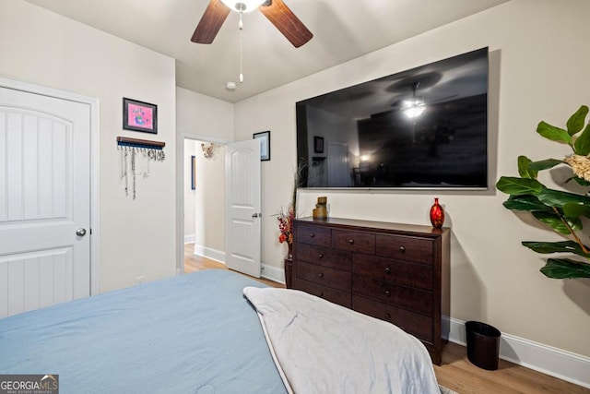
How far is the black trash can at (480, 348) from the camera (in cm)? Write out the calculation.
Opposite edges: (482, 322), (482, 368)
Physical size: about 34.4 cm
Size in the image = 368 - 322 = 46 px
Focal length: about 270 px
Distance from the camera = focal length * physical size / size in the image = 270 * 34.4 / 46 = 201.9 cm
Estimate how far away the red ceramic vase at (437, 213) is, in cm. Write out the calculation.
Opposite edges: (437, 197), (437, 229)
Physical size: about 26.5 cm
Size in the image = 229 - 197 = 32 px
Distance from the camera = focal length * physical size / size in the image = 270 * 26.5 / 32 = 223.6 cm
